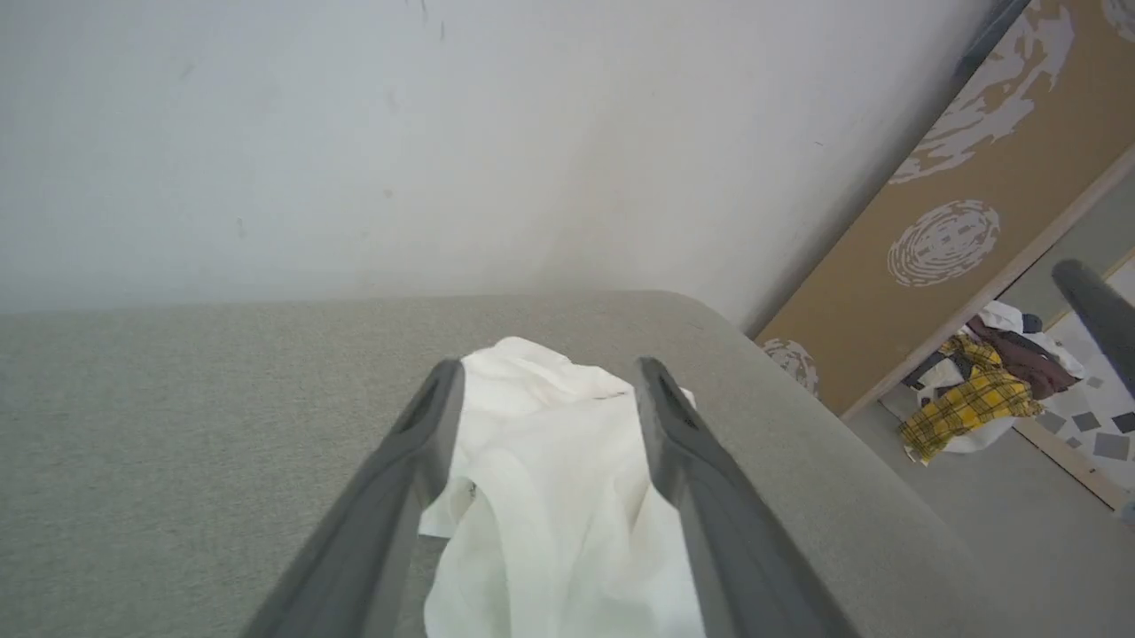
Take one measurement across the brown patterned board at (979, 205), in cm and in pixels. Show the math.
Real span ≈ 26.0 cm
Edge pixels: (913, 151), (1039, 254)
Span in pixels = sqrt((1039 - 913)^2 + (254 - 151)^2) = 163 px
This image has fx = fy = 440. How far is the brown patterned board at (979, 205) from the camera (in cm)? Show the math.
Distance = focal length * real span / span in pixels = 440 * 26.0 / 163 = 70.2 cm
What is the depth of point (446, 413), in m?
0.088
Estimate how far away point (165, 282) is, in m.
0.384
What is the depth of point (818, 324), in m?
0.954
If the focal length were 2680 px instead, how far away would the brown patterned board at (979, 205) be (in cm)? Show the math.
Distance = focal length * real span / span in pixels = 2680 * 26.0 / 163 = 427.5 cm
